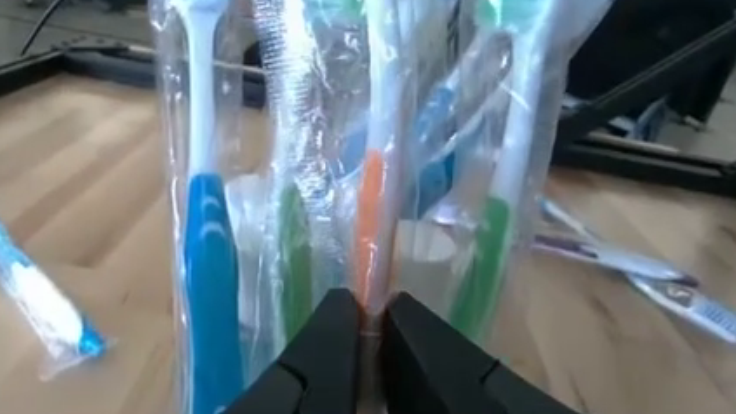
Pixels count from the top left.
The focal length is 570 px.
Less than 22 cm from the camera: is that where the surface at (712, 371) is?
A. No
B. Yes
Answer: A.
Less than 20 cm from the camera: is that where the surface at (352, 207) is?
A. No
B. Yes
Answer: B.
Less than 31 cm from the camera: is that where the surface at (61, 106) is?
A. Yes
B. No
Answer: B.
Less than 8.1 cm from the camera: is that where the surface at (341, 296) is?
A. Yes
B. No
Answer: B.
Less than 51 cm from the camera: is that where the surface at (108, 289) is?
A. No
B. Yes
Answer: B.
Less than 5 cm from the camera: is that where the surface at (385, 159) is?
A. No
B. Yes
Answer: A.
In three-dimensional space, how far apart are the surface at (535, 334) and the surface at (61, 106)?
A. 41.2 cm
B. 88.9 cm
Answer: A.
